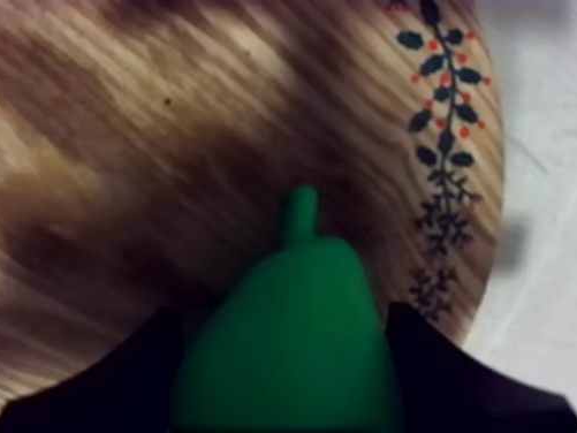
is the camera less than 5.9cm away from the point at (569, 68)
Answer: no
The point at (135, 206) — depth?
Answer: 11.9cm
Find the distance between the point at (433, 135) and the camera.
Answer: 11.7cm
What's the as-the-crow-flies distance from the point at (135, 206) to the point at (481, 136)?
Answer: 10.0cm
